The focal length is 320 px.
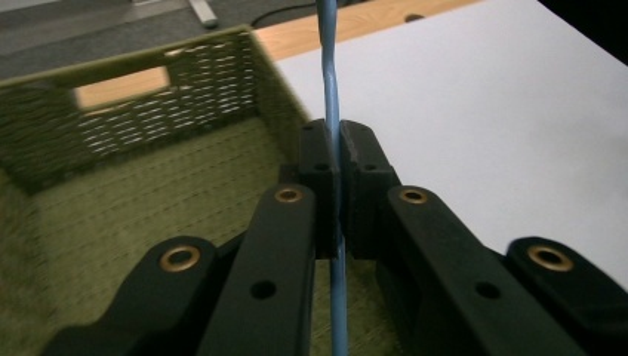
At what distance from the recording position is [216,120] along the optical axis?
38.6cm

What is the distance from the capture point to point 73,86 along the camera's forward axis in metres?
0.274

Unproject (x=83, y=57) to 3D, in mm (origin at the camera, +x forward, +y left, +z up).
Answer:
(1298, 939, 493)

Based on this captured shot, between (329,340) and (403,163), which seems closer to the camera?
(329,340)

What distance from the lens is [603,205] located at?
0.392 m

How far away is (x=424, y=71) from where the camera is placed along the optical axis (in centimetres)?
47.9

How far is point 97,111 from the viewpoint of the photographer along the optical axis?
304 mm

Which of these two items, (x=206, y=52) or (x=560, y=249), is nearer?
(x=560, y=249)

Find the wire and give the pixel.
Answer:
(331,76)

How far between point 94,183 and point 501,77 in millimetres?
564

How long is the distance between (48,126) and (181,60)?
13.4 centimetres

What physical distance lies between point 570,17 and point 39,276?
91.6 cm

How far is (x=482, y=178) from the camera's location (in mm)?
391

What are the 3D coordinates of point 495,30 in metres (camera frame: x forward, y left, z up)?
(0.554, -0.315, 0.257)

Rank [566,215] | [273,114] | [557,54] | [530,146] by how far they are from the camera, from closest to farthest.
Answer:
[273,114]
[566,215]
[530,146]
[557,54]

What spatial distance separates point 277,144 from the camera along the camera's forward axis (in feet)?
1.235

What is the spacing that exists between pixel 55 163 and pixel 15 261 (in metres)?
0.104

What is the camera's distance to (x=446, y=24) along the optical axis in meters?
0.547
